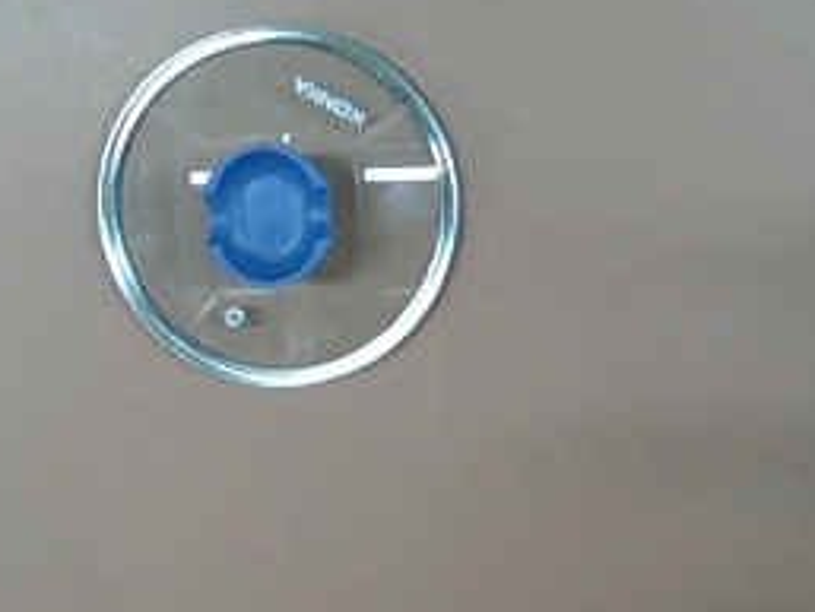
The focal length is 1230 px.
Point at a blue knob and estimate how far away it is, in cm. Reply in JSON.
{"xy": [267, 195], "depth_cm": 53.8}
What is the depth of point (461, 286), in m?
0.604
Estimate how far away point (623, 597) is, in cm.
63.8
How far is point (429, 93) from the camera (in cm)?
58.3
